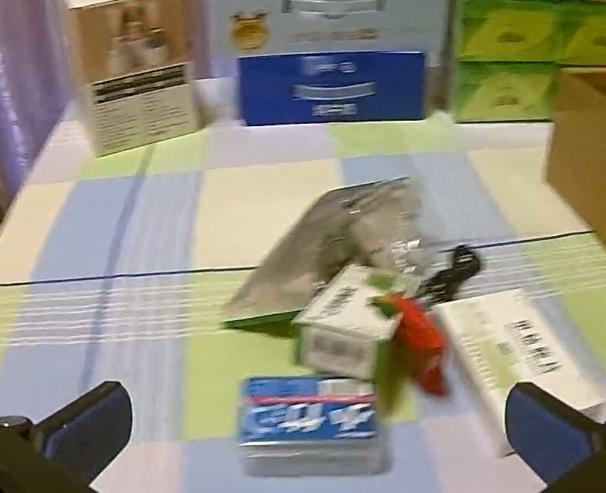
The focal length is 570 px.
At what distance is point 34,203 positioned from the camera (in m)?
0.564

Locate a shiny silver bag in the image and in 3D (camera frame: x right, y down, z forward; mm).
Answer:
[341,242], at (28, -3, 430)

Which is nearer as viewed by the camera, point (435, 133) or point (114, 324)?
point (114, 324)

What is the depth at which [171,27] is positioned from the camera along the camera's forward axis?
0.596 metres

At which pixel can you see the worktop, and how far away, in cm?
(79, 250), 49.8 cm

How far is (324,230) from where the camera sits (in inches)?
16.51

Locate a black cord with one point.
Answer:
[452, 269]

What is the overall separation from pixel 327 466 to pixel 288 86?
18.77 inches

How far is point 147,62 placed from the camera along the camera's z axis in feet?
1.984

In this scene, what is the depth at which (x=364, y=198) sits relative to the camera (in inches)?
17.83

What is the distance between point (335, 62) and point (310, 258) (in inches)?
13.31

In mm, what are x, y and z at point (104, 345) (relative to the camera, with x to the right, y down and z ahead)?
(-148, 73, 404)

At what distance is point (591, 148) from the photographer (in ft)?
1.574

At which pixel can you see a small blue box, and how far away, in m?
(314,424), 0.306 m

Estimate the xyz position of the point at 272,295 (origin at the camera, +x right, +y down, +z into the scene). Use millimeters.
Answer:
(-22, 35, 405)

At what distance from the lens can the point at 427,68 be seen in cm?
67.8

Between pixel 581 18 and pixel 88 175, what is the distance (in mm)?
618

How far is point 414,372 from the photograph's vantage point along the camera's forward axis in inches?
14.73

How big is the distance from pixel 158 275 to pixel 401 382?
22.3cm

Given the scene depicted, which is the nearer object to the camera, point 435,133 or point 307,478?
point 307,478

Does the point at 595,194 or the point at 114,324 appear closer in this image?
the point at 114,324
